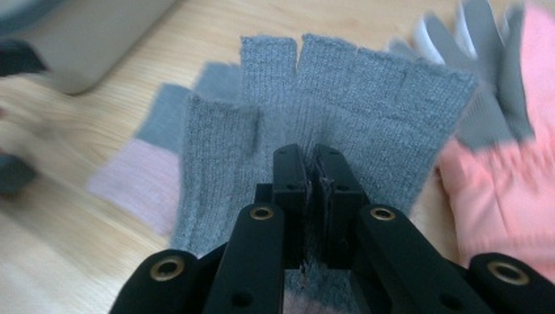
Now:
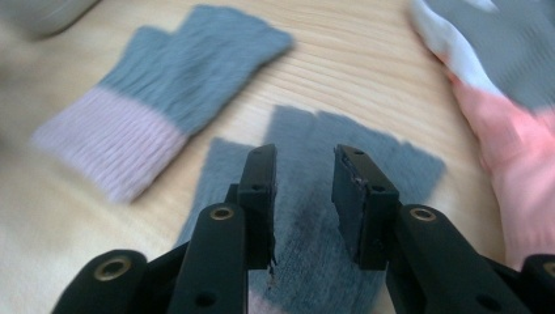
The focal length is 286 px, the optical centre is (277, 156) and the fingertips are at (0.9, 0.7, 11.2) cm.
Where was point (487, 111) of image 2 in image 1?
[445, 152]
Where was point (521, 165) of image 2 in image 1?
[466, 192]
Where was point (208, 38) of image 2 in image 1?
[222, 92]
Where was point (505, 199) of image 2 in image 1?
[458, 217]
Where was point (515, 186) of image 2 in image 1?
[462, 208]
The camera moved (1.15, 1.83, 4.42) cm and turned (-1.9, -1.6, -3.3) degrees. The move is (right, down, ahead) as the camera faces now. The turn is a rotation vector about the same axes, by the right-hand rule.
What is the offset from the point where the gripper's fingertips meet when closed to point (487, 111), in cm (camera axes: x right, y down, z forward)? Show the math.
Match in image 1: (445, 152)
Lens distortion: small
With the camera's turn undone = (445, 152) rotated by (1.9, 1.6, 3.3) degrees = (456, 152)
Disparity in y = 152 - 111 = 41 px
Pixels from centre = 152 - 156 = -4 px
Depth = (focal length · move down - pixels from centre · move ahead) / disparity = (286 · 1.83 - (-4) · 4.42) / 41 = (523.38 - (-17.68)) / 41 = 541.06 / 41 = 13.2 cm
Right of the camera = (x - centre x) · depth / focal length = (487 - 277) · 13.2 / 286 = 9.7 cm
Down from the camera = (y - centre y) · depth / focal length = (111 - 156) · 13.2 / 286 = -2.1 cm
From the fingertips = (right, down, depth) - fingertips = (9.7, -2.1, 13.2) - (0.9, 0.7, 11.2) = (8.8, -2.8, 2.0) cm
Between the fingers? no
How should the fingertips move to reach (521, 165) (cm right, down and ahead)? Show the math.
Match in image 1: (466, 192)
Lens distortion: small
With the camera's turn undone = (466, 192) rotated by (1.9, 1.6, 3.3) degrees = (475, 194)
Disparity in x = 475 - 521 = -46 px
Pixels from centre = 475 - 277 = 198 px
Depth = (focal length · move right - pixels from centre · move ahead) / disparity = (286 · 1.15 - 198 · 4.42) / (-46) = (328.9 - 875.16) / (-46) = -546.26 / (-46) = 11.9 cm
Right of the camera = (x - centre x) · depth / focal length = (521 - 277) · 11.9 / 286 = 10.2 cm
Down from the camera = (y - centre y) · depth / focal length = (165 - 156) · 11.9 / 286 = 0.4 cm
From the fingertips = (right, down, depth) - fingertips = (10.2, 0.4, 11.9) - (0.9, 0.7, 11.2) = (9.3, -0.3, 0.7) cm
Between the fingers? no
